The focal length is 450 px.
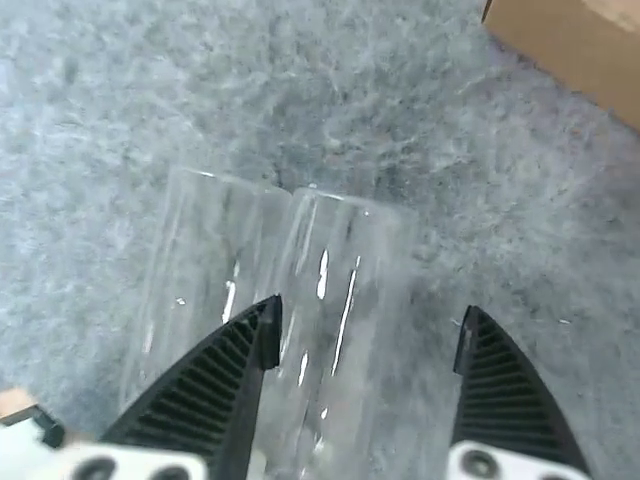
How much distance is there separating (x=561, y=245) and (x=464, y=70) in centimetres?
7.7

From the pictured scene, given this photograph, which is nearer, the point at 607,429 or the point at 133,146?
the point at 607,429

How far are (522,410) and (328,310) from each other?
0.096m

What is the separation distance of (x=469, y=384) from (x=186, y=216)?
13.6 centimetres

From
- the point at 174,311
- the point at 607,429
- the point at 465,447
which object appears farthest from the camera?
the point at 174,311

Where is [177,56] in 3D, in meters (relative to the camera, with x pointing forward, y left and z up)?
(0.199, 0.067, 0.081)

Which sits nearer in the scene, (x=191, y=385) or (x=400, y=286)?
(x=191, y=385)

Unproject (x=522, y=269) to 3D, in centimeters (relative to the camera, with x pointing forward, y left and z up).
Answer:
(16.8, -7.2, -1.1)

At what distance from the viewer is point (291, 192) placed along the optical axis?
185 millimetres

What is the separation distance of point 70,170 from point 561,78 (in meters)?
0.206

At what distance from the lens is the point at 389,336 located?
6.81 inches

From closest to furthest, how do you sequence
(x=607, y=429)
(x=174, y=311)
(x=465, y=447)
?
1. (x=465, y=447)
2. (x=607, y=429)
3. (x=174, y=311)

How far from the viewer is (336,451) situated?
173 millimetres

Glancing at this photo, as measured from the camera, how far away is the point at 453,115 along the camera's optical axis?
17.8 cm

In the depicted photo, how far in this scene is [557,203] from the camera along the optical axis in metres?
0.169

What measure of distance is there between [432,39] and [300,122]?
2.47 inches

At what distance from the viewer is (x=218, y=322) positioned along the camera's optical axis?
0.185 meters

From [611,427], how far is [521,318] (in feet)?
0.155

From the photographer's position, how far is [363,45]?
0.187 metres

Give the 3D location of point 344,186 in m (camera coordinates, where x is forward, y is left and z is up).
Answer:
(0.181, -0.006, 0.022)

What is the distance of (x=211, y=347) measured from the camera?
0.107m

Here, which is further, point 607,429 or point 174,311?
point 174,311

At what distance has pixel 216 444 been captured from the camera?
8.1 cm
